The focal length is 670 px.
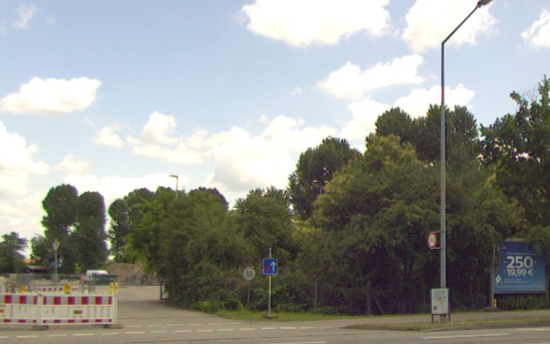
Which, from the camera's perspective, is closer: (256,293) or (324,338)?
(324,338)

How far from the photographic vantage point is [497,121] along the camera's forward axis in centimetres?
2486

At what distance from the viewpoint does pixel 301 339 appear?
49.5 ft

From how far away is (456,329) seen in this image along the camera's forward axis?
57.6 feet

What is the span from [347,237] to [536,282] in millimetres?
12489

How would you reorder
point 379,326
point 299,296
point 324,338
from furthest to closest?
1. point 299,296
2. point 379,326
3. point 324,338

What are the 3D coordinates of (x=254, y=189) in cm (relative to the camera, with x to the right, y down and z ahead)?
(-123, 112, 4460)

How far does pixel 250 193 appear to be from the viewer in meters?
43.7

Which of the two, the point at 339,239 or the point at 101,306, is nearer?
the point at 101,306

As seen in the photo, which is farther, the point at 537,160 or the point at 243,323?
the point at 537,160

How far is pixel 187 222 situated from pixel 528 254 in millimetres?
19534

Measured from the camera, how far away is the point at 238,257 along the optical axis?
3793 centimetres

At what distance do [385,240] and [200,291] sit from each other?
1102 centimetres

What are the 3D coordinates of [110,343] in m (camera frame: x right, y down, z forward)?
(-3.47, 3.52, 14.53)

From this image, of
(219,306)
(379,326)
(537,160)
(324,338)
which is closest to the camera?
(324,338)

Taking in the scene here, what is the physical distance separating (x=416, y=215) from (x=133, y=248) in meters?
25.6

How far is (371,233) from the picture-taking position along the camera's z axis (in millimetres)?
29511

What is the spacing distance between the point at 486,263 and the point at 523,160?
676cm

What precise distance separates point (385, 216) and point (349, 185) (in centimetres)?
347

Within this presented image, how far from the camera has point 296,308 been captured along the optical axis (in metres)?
28.1

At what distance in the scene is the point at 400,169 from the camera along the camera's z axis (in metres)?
31.6

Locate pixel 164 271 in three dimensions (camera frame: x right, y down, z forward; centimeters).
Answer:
(-764, 679, 4810)

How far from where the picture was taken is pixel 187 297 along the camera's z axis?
3557 cm
